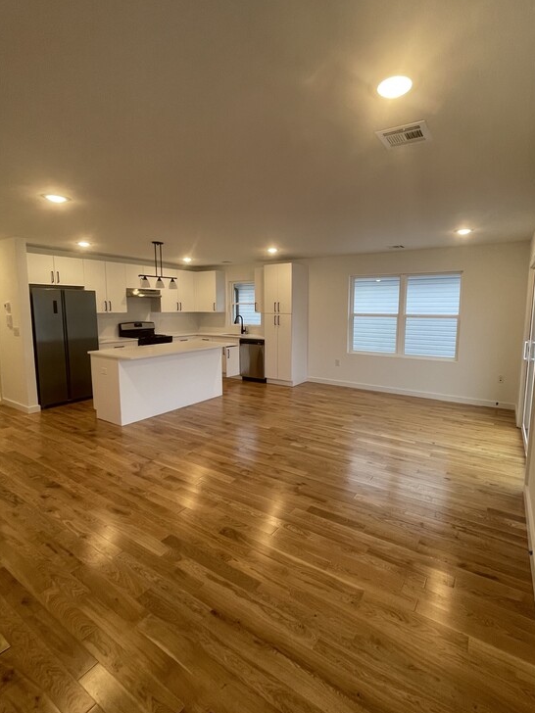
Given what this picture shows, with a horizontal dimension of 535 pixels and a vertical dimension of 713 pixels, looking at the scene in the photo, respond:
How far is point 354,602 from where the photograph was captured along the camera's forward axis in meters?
1.72

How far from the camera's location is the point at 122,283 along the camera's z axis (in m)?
6.43

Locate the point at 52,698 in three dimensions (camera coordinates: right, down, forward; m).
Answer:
(-0.80, 1.29, 1.34)

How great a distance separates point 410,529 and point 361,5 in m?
2.68

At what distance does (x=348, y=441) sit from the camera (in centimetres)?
382

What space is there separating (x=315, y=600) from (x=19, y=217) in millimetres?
4406

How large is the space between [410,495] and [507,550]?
0.74 m

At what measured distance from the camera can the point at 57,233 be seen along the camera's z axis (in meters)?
4.48

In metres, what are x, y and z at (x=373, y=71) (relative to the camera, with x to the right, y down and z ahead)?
(0.43, -1.14, 1.32)

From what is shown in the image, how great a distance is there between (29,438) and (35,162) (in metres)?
3.02

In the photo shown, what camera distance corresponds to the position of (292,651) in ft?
4.87

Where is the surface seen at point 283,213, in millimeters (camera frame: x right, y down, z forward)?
(176, -1454, 3426)

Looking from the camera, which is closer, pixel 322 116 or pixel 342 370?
pixel 322 116

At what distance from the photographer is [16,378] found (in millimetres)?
5128

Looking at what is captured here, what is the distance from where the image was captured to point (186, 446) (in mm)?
3710

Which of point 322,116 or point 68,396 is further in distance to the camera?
point 68,396

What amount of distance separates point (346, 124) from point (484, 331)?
14.5 feet

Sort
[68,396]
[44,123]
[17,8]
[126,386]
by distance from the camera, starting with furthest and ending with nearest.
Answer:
[68,396]
[126,386]
[44,123]
[17,8]

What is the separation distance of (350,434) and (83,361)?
4.31m

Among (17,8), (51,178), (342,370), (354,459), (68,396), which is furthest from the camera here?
(342,370)

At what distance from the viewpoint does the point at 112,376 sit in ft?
14.3

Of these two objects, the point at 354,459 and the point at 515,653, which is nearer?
the point at 515,653

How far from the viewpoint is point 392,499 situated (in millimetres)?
2642
